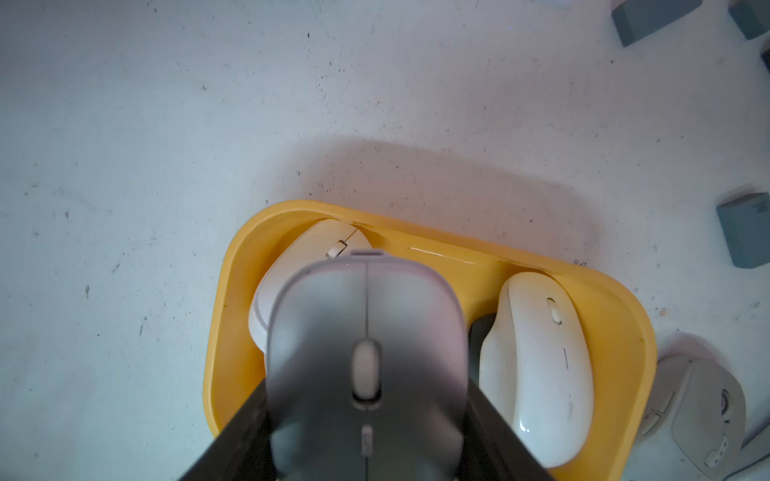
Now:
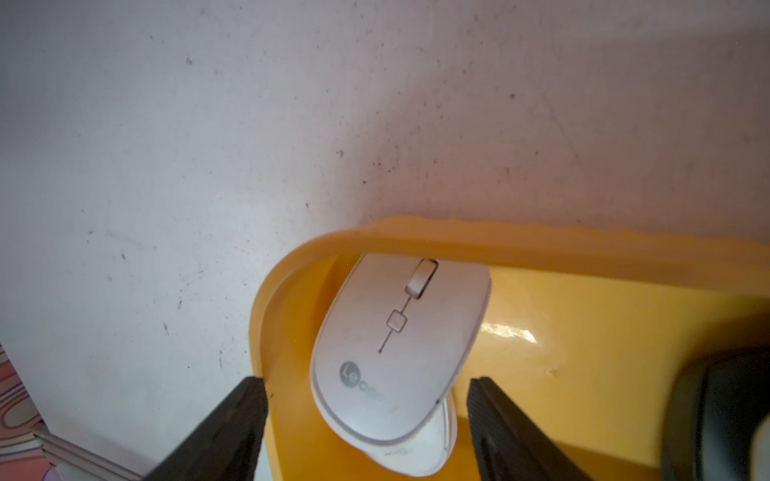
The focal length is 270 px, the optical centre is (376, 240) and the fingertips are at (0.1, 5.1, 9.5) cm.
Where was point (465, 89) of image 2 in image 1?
[375, 157]
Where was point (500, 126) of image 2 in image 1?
[390, 180]
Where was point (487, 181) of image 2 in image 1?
[381, 208]
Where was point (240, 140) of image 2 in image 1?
[226, 148]
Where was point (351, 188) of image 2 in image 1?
[301, 196]
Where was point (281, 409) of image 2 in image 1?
[226, 325]
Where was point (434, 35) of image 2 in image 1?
[363, 126]
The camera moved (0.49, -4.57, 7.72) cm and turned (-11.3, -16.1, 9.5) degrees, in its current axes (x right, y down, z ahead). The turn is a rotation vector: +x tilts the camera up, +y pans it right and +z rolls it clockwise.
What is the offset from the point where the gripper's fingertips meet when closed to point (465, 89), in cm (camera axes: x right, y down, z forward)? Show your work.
Same point in image 1: (375, 157)
Lens distortion: small
Corrected for the turn = (375, 157) rotated by (11.3, 16.1, -9.5) degrees = (436, 85)
Disparity in x = 436 − 465 = -29 px
Pixels from centre = 436 − 376 = 60 px
Depth = (focal length × move right − pixels from centre × move ahead) / disparity = (270 × 0.49 − 60 × 7.72) / (-29) = (132.3 − 463.2) / (-29) = -330.9 / (-29) = 11.4 cm
Right of the camera ≈ 3.8 cm
Down from the camera ≈ -5.9 cm
From the fingertips = (right, down, depth) − fingertips = (3.8, -5.9, 11.4) − (0.1, 5.1, 9.5) = (3.7, -11.0, 1.9) cm
Would the fingertips close on that exact spot? no
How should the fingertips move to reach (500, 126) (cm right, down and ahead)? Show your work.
Same point in image 1: (390, 180)
Lens distortion: small
Corrected for the turn = (390, 180) rotated by (11.3, 16.1, -9.5) degrees = (457, 107)
Disparity in x = 457 − 500 = -43 px
Pixels from centre = 457 − 376 = 81 px
Depth = (focal length × move right − pixels from centre × move ahead) / disparity = (270 × 0.49 − 81 × 7.72) / (-43) = (132.3 − 625.32) / (-43) = -493.02 / (-43) = 11.5 cm
Right of the camera ≈ 5.3 cm
Down from the camera ≈ -4.5 cm
From the fingertips = (right, down, depth) − fingertips = (5.3, -4.5, 11.5) − (0.1, 5.1, 9.5) = (5.2, -9.6, 2.0) cm
Would the fingertips close on that exact spot? no
